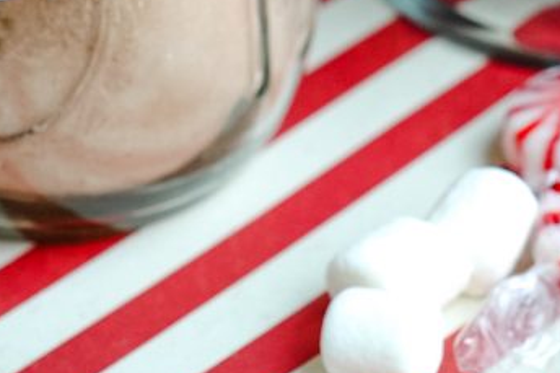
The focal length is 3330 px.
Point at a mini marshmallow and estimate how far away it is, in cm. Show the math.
Position in the image: (404, 263)
Edge pixels: (331, 263), (469, 261)
Span in pixels = √((469 - 331)² + (263 - 261)²) = 138 px
Real span ≈ 1.8 cm
Distance from the camera = focal length × real span / span in pixels = 3330 × 1.8 / 138 = 43.4 cm
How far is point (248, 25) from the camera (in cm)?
43.9
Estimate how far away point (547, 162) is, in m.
0.45
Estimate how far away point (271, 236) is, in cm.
44.8
